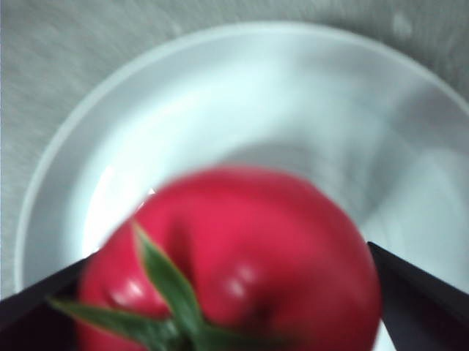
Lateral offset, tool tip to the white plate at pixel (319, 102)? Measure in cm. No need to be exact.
right 3 cm
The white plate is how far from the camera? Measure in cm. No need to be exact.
~13 cm
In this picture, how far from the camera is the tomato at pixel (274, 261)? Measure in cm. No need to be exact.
~7 cm
